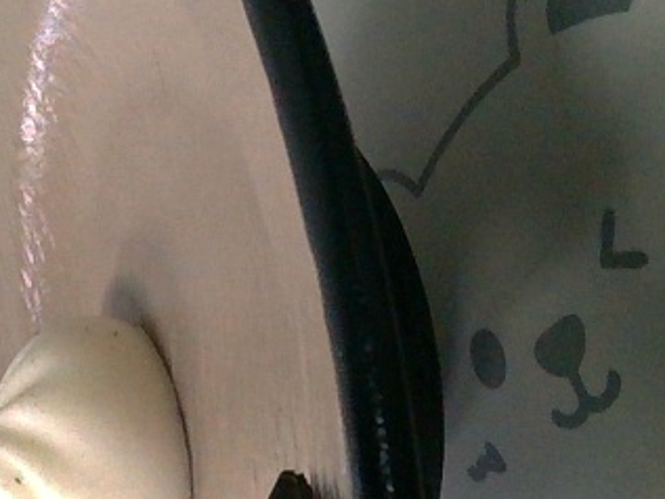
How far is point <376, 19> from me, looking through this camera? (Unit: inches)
Point <376, 19> appears at a camera distance of 6.8 in.
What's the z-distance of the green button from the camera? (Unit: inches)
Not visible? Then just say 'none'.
none
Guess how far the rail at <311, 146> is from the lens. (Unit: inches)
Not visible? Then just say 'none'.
none
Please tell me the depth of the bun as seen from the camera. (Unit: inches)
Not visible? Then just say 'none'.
By my estimate, the bun is 5.9 in from the camera.
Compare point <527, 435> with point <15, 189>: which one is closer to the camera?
Comparing how far point <527, 435> and point <15, 189> are from the camera, the nearer is point <527, 435>.
